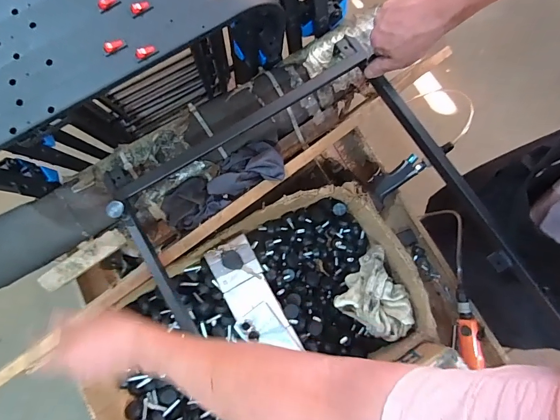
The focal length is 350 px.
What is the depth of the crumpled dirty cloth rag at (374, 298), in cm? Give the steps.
Edge pixels: (346, 275), (413, 326)
True span ≈ 15.6 cm
Apparent span = √((413 − 346)² + (326 − 275)²) = 84 px
Distance = focal length × true span / apparent span = 350 × 15.6 / 84 = 65.0 cm
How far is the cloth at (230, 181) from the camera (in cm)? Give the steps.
Edge pixels: (165, 216), (280, 153)
True span ≈ 23.0 cm
Apparent span = √((280 − 165)² + (216 − 153)²) = 131 px
Distance = focal length × true span / apparent span = 350 × 23.0 / 131 = 61.5 cm
